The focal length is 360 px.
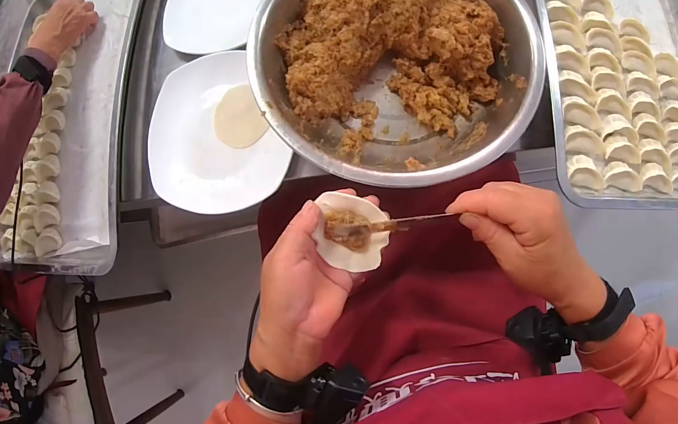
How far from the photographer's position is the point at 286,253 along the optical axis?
0.262 meters

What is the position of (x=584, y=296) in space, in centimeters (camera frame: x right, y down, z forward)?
(18.0, 6.9, 22.1)

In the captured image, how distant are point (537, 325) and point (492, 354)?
127 millimetres

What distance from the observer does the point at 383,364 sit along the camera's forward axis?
0.357 metres

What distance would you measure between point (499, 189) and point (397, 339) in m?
0.215

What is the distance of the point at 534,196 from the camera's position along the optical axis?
218 mm

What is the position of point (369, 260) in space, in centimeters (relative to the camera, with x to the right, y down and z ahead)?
(2.4, 4.0, 29.4)

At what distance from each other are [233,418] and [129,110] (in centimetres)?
39.1

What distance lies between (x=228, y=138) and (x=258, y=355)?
0.744 ft

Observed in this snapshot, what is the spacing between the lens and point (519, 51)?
11.90 inches

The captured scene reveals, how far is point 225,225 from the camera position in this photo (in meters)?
0.873

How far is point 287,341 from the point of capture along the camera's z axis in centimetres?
25.8

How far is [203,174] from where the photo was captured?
0.369 metres

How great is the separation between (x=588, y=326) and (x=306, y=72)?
0.334m

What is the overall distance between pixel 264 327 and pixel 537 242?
20.4cm

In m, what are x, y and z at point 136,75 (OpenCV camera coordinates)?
(-0.298, -0.183, 0.433)

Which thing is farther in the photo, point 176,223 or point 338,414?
point 176,223

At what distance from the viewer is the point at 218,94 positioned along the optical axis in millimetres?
380

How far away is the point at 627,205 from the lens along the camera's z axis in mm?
299
